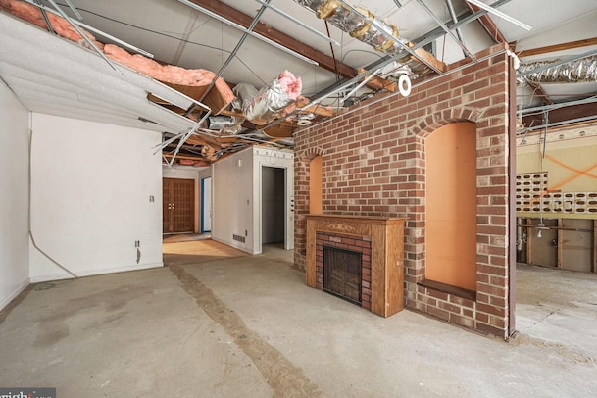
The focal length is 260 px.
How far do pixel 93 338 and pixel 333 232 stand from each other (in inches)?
98.6

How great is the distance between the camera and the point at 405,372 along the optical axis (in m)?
1.74

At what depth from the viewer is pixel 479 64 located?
7.39 feet

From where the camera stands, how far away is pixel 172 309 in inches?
111

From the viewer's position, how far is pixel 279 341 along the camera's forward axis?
83.7 inches

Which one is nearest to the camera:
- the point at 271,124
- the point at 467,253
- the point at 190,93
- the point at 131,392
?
the point at 131,392

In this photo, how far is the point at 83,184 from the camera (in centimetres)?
425

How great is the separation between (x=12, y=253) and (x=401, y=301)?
4.66 meters

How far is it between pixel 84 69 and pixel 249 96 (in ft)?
5.35

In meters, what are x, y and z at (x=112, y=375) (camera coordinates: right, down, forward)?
(-1.25, 1.19, 1.74)

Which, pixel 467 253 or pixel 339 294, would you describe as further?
pixel 339 294

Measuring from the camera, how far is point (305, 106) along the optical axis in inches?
128

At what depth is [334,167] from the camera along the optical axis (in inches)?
147

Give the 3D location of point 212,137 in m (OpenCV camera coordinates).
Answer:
(-1.66, -1.18, 5.00)

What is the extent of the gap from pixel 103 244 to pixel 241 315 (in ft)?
10.7

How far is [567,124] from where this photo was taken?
438 cm

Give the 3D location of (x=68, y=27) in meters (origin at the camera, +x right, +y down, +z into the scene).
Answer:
(-1.84, -1.37, 2.09)

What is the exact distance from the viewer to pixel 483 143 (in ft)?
7.34

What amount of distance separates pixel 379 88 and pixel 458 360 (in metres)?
2.87

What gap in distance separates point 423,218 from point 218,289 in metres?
2.71

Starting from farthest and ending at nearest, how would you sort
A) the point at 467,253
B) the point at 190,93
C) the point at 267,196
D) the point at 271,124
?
the point at 267,196 → the point at 271,124 → the point at 190,93 → the point at 467,253

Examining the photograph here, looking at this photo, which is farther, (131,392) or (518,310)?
(518,310)

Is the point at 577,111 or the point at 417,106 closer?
the point at 417,106
